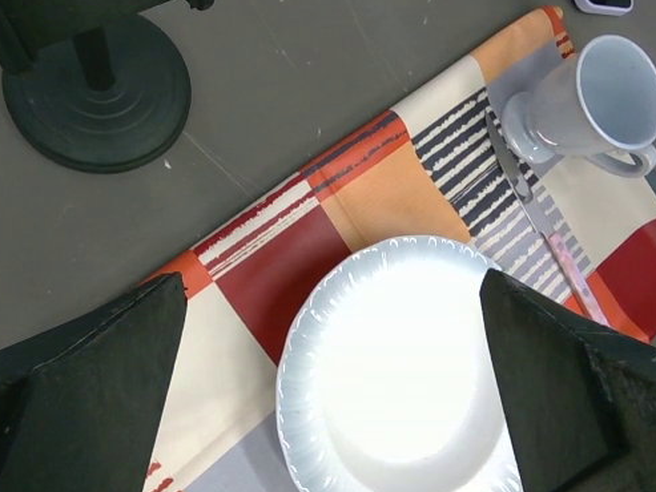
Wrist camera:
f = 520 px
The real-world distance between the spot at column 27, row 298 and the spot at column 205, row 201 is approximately 12.2 cm.
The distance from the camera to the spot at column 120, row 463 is 10.8 cm.
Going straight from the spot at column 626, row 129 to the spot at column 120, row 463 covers 41.0 cm.
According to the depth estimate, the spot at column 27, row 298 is 31.1 cm from the camera.
